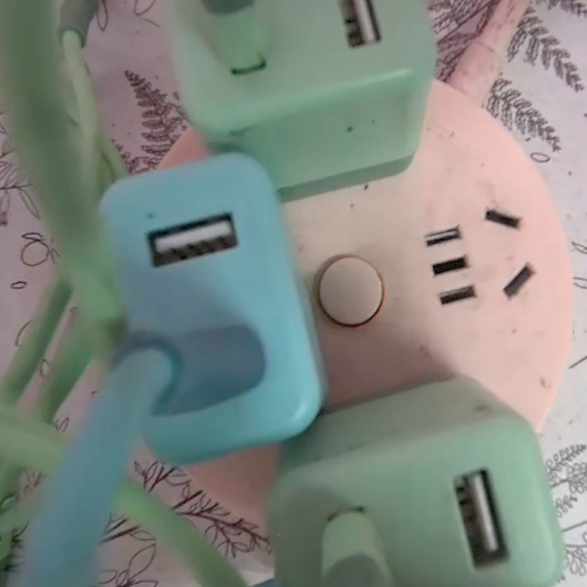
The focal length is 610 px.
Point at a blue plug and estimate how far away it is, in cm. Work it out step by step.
Location: (212, 309)
Opposite edges: (174, 170), (246, 448)
Apparent span = sqrt((246 - 174)^2 + (448 - 170)^2) = 287 px
Actual span: about 4.0 cm
Depth = focal length * actual span / apparent span = 610 * 4.0 / 287 = 8.5 cm
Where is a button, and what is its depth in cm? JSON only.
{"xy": [349, 289], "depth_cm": 12.6}
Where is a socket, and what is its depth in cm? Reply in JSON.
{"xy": [476, 355], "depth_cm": 13.0}
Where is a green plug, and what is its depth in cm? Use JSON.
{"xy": [411, 517], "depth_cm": 9.0}
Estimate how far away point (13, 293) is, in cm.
15.8
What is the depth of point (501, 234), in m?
0.133
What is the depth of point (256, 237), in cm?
9.2
